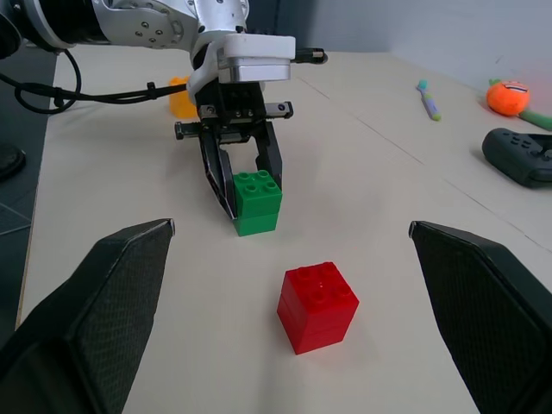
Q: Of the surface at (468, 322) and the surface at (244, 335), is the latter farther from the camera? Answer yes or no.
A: Yes
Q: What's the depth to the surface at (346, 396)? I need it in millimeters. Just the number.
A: 180
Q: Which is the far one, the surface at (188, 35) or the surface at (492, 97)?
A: surface at (492, 97)
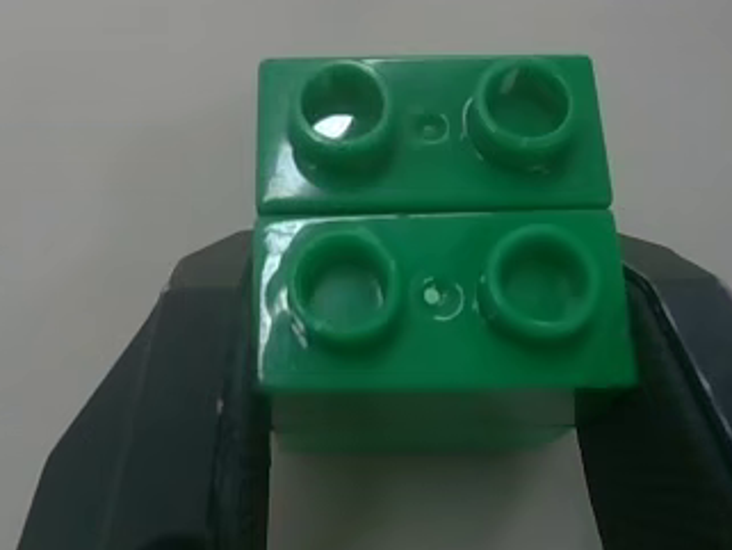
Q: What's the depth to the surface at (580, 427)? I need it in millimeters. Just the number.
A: 94
